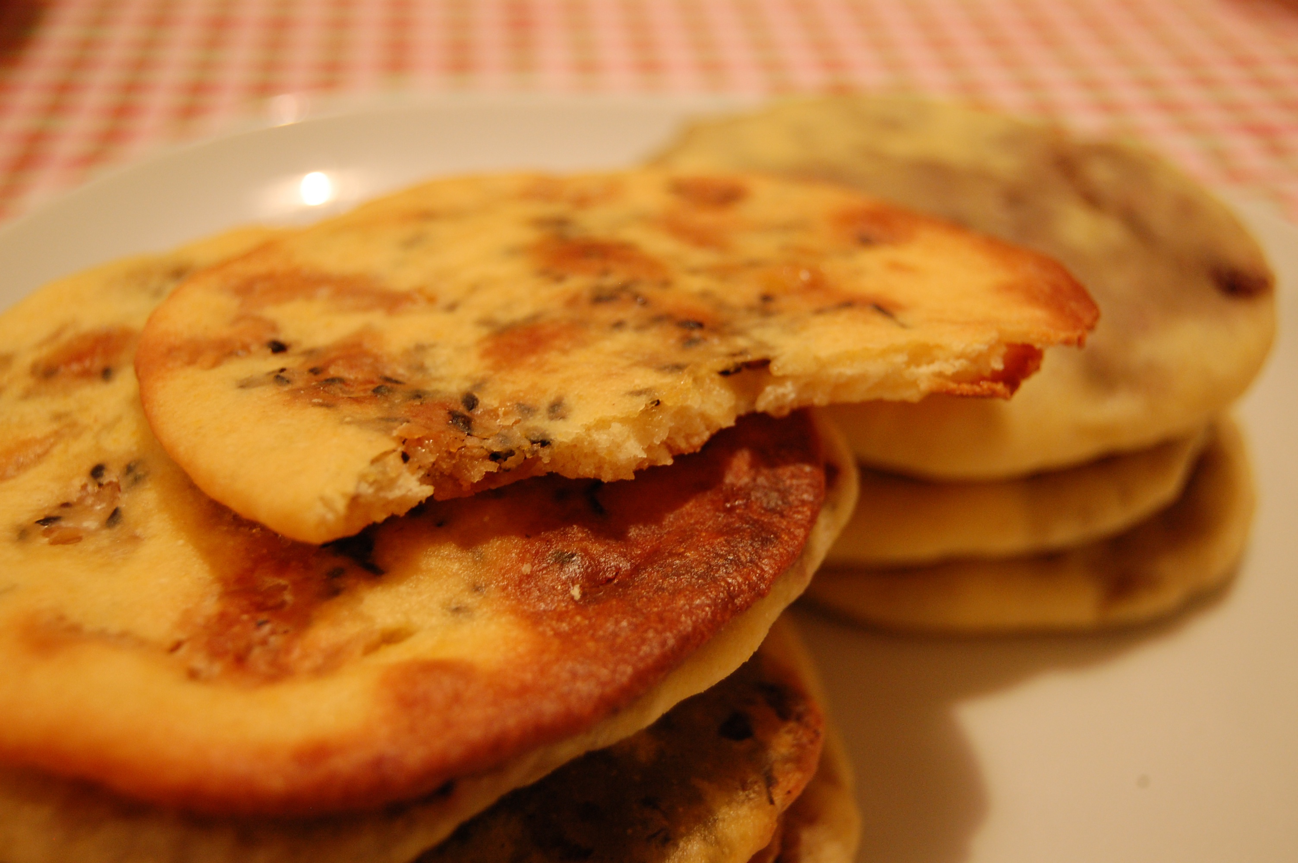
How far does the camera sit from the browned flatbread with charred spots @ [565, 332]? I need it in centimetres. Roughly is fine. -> Roughly 15 centimetres.
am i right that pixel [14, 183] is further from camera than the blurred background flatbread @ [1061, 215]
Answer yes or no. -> yes
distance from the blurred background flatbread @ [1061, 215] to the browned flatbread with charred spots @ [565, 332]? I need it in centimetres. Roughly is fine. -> The distance is about 8 centimetres.
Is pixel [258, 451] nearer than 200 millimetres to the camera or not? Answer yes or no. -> yes
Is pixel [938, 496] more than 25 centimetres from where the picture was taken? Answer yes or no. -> no
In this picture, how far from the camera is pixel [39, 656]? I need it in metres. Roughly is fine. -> The camera is 0.12 metres from pixel [39, 656].
